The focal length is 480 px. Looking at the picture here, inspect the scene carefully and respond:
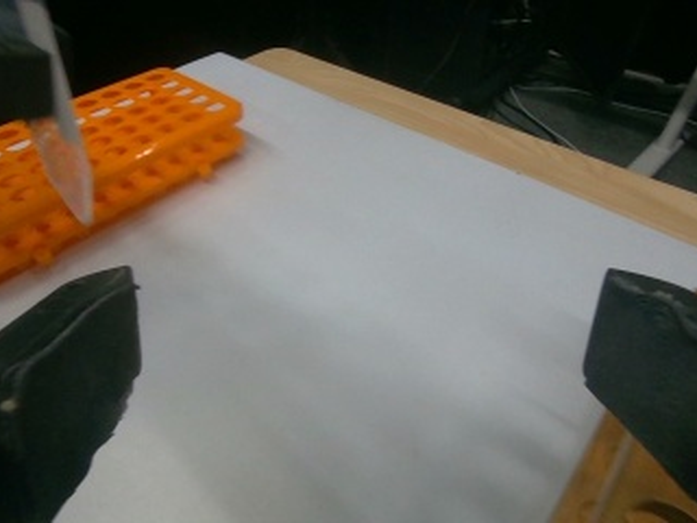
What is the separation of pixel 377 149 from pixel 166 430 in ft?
0.945

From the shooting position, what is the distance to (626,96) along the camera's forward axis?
1.794m

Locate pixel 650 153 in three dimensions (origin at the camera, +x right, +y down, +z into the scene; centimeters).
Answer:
(90.4, -32.5, 149.0)

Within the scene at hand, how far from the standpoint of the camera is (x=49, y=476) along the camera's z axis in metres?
0.060

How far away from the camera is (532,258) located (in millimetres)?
326

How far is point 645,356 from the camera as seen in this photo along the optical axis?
0.076 meters

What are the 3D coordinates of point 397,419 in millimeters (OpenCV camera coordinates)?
(24, 80, 243)

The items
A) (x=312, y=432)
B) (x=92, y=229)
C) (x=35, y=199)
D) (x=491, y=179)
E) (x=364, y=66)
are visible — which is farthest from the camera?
(x=364, y=66)

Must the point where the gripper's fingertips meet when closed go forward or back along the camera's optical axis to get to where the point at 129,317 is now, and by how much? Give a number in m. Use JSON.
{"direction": "back", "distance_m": 0.035}

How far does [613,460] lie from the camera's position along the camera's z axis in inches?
8.51

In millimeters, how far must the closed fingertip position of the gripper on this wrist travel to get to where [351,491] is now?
144

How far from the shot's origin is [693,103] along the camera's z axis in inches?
55.20

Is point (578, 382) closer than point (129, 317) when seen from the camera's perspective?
No

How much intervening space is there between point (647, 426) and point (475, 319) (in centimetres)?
21.4

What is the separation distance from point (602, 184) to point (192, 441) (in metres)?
0.382

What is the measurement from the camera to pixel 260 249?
329 mm

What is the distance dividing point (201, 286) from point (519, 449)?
205 millimetres

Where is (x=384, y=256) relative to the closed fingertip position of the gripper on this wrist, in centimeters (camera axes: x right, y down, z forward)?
(2.3, -1.0, 21.3)

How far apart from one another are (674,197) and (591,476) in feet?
0.961

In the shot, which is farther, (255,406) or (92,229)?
(92,229)

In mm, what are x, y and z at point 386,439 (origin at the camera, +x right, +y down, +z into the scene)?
(18, 88, 235)

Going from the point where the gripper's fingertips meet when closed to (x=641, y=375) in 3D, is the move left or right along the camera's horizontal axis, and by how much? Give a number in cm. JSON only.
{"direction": "right", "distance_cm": 4.6}

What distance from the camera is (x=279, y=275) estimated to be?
31.2 centimetres

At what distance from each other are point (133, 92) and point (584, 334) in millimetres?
390

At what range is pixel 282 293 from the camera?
301mm

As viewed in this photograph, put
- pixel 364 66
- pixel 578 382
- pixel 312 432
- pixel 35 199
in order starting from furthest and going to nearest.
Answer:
pixel 364 66 > pixel 35 199 > pixel 578 382 > pixel 312 432
